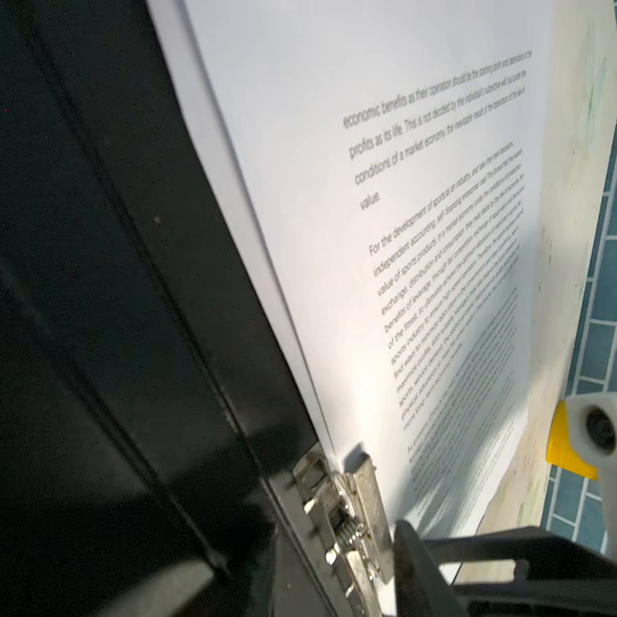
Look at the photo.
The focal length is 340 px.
How far apart are the fingertips and the metal spine clip at (357, 508), in inches? Return JSON.
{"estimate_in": 1.1}

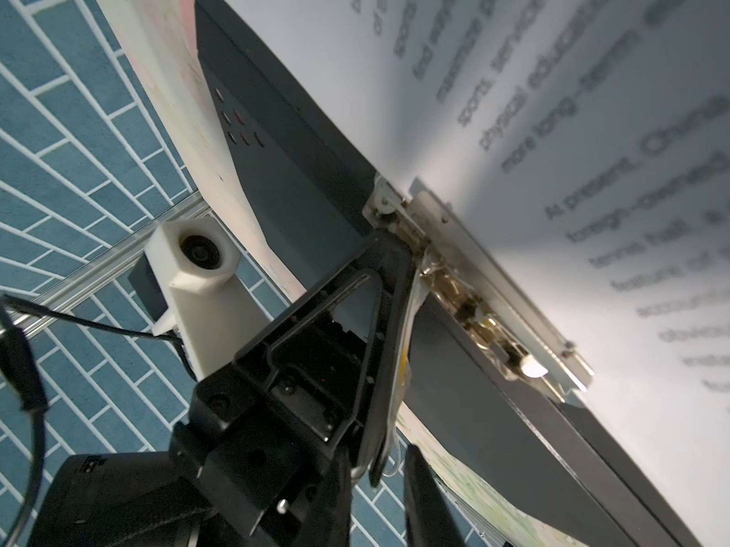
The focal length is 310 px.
How far apart are the fingertips and the metal clip at (487, 293), in inches? Return JSON.
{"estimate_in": 2.4}

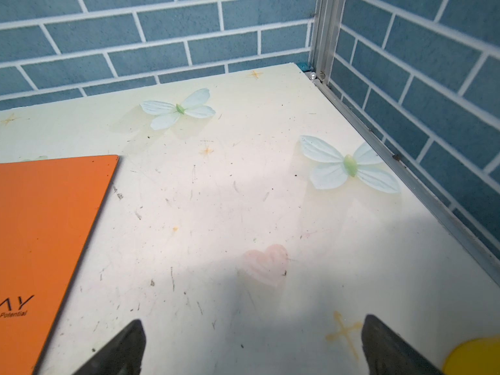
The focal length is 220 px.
How far apart are the fingertips and the folder at (1, 252), in inches? Return JSON.
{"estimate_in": 9.2}

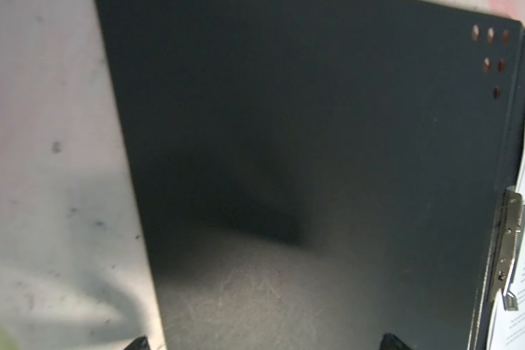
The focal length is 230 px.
How far apart are the fingertips and the metal clip at (508, 243), in inches? Return JSON.
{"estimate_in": 9.1}

